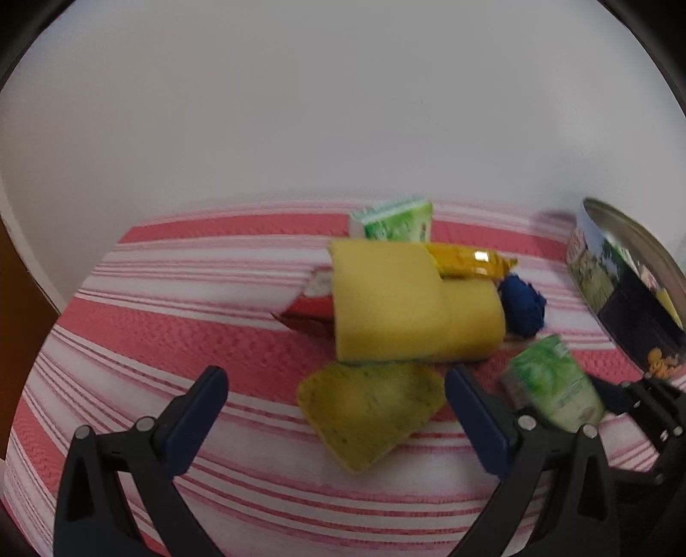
the red packet located at 310,303 z distance from camera: 172 mm
farther target (the point at 396,159, the flat speckled yellow sponge located at 371,406): the point at 396,159
depth to the point at 176,443: 60 mm
depth excess of the point at 415,93 over the point at 422,481: 105 mm
the point at 182,362 vs the point at 254,124 farther: the point at 254,124
the point at 179,356 observed depth: 173 mm
